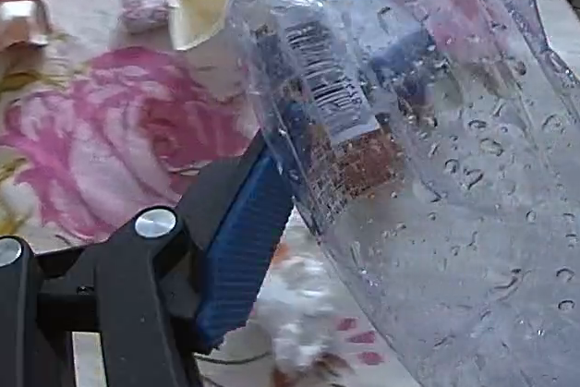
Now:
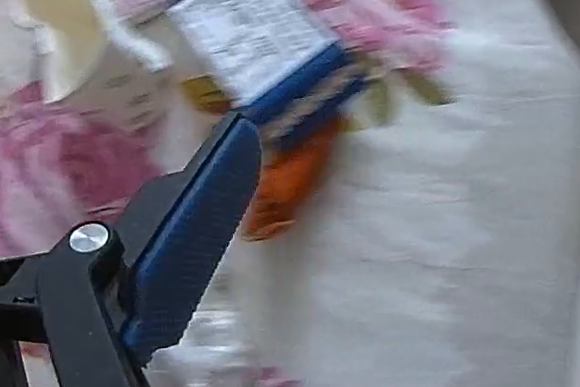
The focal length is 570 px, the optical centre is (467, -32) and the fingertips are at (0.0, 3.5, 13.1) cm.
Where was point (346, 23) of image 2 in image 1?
[421, 22]
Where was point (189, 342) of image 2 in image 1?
[285, 286]
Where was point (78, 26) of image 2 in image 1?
out of view
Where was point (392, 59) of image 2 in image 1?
[459, 56]
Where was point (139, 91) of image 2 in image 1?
[240, 61]
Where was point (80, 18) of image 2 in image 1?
out of view
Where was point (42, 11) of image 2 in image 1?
out of view
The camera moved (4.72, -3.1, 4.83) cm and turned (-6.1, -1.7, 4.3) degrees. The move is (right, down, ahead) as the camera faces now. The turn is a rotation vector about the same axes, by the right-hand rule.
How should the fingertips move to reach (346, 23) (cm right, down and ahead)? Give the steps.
In image 1: (421, 22)
Lens distortion: small
With the camera's turn undone = (421, 22) rotated by (6.1, 1.7, -4.3) degrees = (440, -36)
Parallax in x = 440 − 346 = 94 px
Pixels from centre = 440 − 467 = -27 px
Depth = (focal length × move right − pixels from centre × move ahead) ÷ parallax = (570 × 4.72 − (-27) × 4.83) ÷ 94 = (2690.4 − (-130.41)) ÷ 94 = 2820.81 ÷ 94 = 30.0 cm
Right of the camera ≈ -6.5 cm
Down from the camera ≈ 3.0 cm
Offset = (right, down, depth) − fingertips = (-6.5, 3.0, 30.0) − (0.0, 3.5, 13.1) = (-6.5, -0.5, 16.9) cm
Between the fingers? no
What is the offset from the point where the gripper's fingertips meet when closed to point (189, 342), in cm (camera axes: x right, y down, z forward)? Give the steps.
In image 1: (285, 286)
Lens distortion: too large to triangulate
Depth ≈ 18.4 cm
Right of the camera ≈ -11.9 cm
Down from the camera ≈ 16.1 cm
Offset = (right, down, depth) − fingertips = (-11.9, 16.1, 18.4) − (0.0, 3.5, 13.1) = (-11.9, 12.6, 5.3) cm
Between the fingers? no
